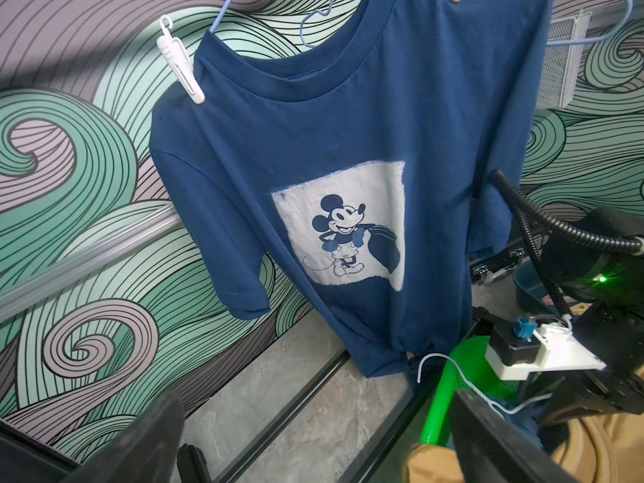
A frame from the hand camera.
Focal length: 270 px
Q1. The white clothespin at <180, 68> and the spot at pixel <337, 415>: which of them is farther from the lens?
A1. spot at pixel <337, 415>

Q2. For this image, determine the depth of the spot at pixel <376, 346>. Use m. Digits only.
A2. 0.535

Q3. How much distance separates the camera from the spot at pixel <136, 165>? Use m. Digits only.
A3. 0.437

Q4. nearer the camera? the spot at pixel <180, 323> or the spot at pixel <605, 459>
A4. spot at pixel <605, 459>

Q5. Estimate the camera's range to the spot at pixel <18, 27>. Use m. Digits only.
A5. 0.328

